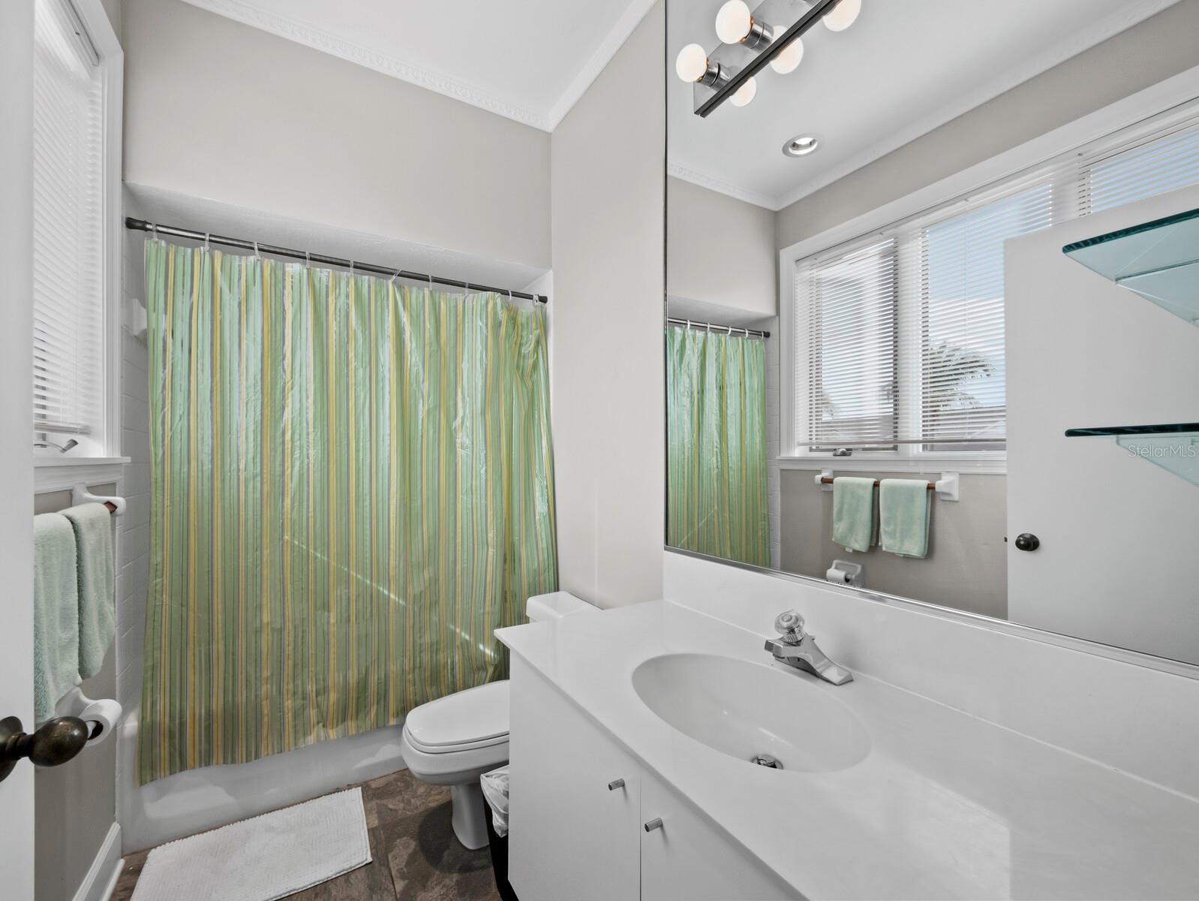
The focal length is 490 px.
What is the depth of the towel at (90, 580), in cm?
107.3
